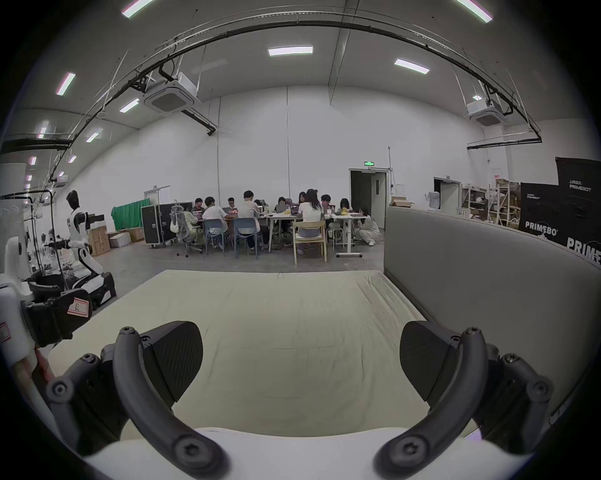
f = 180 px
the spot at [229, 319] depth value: 0.79 m.
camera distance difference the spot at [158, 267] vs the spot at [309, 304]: 1.80 m.
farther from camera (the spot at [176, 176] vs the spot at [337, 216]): The spot at [176, 176].
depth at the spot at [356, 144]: 5.45 m.
